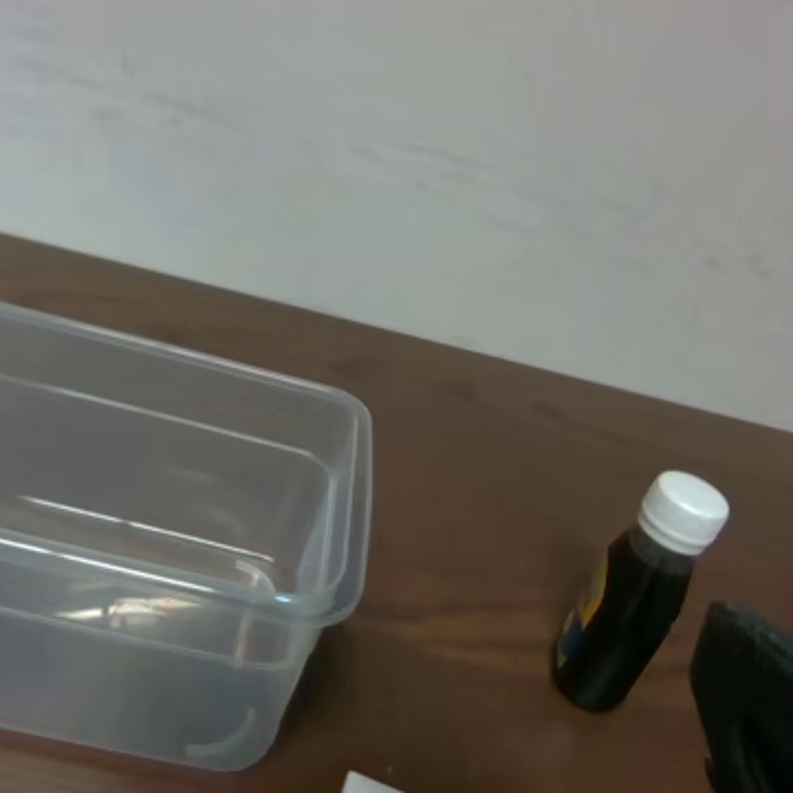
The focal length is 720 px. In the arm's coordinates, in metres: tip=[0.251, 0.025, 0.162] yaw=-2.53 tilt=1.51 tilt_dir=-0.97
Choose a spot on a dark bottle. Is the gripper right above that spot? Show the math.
Dark bottle: pixel (622, 615)
Going straight down, the gripper lands: below the image
Gap right in the image ≈ 0.143 m
Gap up in the image ≈ 0.151 m
Image right, in the arm's axes = (cos(yaw), sin(yaw)) = (cos(-2.53), sin(-2.53)) = (-0.819, -0.574)
Image up, in the arm's axes = (-sin(yaw), cos(yaw)) = (0.574, -0.819)
Move = gap right × image right + gap up × image up = 0.143 × (-0.819, -0.574) + 0.151 × (0.574, -0.819) = (-0.030, -0.206) m
Goal = tip + move = (0.251, 0.025) + (-0.030, -0.206) = (0.221, -0.181) m
Distance to move = √((-0.030)² + (-0.206)²) = 0.208 m
Lined up (within 0.02 m)? 0.208 ≥ 0.02, so no
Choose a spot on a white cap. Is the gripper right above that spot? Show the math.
White cap: pixel (686, 505)
Going straight down, the gripper lands: below the image
Gap right in the image ≈ 0.150 m
Gap up in the image ≈ 0.158 m
Image right, in the arm's axes = (cos(yaw), sin(yaw)) = (cos(-2.53), sin(-2.53)) = (-0.819, -0.574)
Image up, in the arm's axes = (-sin(yaw), cos(yaw)) = (0.574, -0.819)
Move = gap right × image right + gap up × image up = 0.150 × (-0.819, -0.574) + 0.158 × (0.574, -0.819) = (-0.032, -0.216) m
Goal = tip + move = (0.251, 0.025) + (-0.032, -0.216) = (0.219, -0.191) m
Distance to move = √((-0.032)² + (-0.216)²) = 0.218 m
Lined up (within 0.02 m)? 0.218 ≥ 0.02, so no
